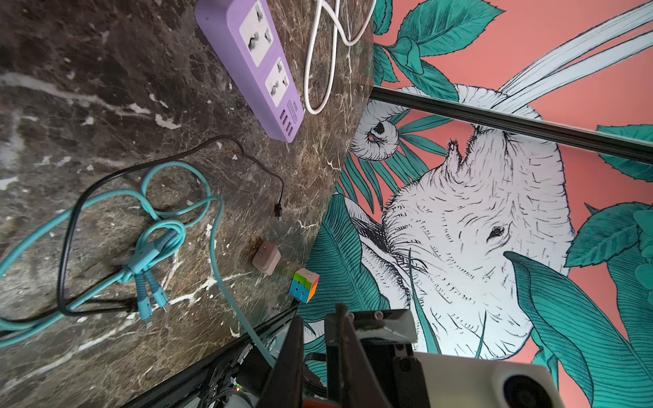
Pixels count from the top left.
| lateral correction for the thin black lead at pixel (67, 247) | Left |
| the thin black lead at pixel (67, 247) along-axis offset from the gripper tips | 43 millimetres |
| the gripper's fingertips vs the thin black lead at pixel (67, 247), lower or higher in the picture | Lower |
